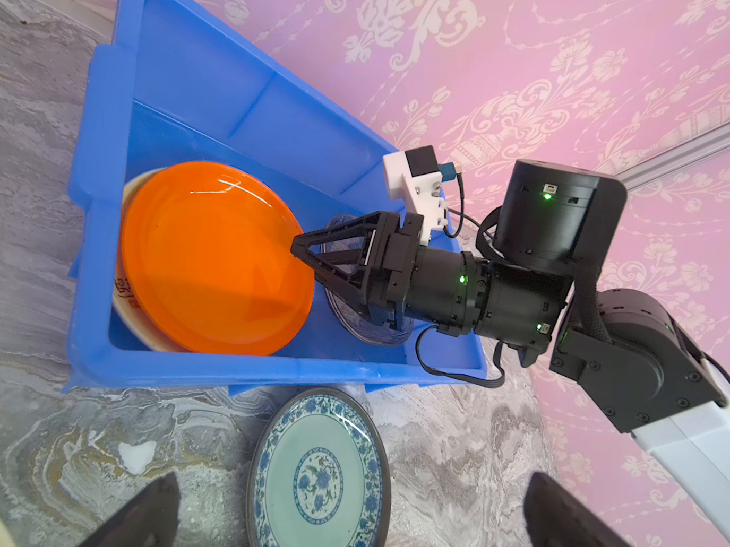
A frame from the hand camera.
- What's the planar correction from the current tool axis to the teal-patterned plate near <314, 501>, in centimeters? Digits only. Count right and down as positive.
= (-3.1, 19.2)
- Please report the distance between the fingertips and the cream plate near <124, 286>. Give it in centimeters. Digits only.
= 20.0
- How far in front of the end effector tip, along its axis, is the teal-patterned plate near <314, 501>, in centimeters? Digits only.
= 12.8
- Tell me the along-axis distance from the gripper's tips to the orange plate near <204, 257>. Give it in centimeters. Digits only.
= 19.4
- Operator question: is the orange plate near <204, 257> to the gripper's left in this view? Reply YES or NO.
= YES
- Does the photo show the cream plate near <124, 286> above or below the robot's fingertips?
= above
